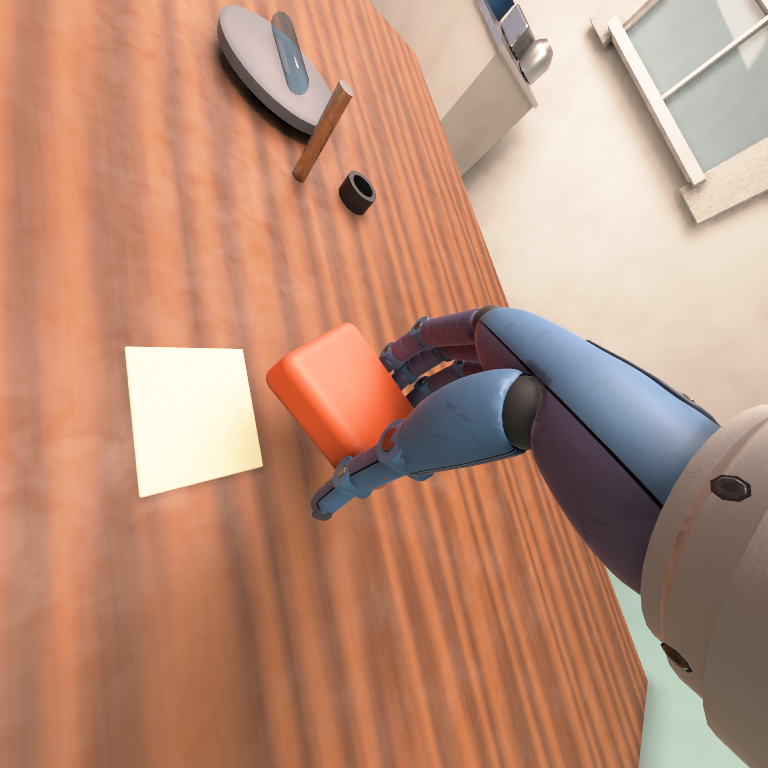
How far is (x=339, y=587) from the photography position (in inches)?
11.25

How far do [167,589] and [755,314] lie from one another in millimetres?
2836

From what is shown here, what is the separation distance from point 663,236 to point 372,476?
9.274 feet

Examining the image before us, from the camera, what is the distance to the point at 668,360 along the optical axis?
1.972m

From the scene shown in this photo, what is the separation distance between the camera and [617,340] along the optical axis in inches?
85.04

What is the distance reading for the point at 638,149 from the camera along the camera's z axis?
2006 mm

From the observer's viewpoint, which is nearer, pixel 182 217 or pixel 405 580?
pixel 182 217

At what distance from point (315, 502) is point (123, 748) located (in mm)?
198

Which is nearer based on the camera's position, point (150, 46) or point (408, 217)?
point (150, 46)

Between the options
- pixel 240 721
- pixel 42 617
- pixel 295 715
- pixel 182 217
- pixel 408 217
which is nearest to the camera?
pixel 42 617

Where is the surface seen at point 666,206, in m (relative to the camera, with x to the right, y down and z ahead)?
(1.894, -1.190, 1.928)

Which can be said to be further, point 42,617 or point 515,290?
point 515,290

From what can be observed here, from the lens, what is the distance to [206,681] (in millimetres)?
205

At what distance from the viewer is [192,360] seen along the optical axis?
0.260m

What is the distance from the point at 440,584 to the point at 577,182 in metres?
3.023

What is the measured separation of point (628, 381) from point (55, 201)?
15.44 inches

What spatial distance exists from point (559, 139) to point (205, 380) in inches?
129.08

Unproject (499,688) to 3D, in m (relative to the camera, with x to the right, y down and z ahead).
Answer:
(0.153, 0.402, 0.380)

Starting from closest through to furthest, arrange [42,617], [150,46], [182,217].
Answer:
[42,617]
[182,217]
[150,46]

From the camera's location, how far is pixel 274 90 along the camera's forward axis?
1.296 feet

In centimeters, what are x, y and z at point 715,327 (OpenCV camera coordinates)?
(208.7, -35.6, 181.1)

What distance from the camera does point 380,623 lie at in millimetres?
302

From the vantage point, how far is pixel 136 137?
29.2 cm
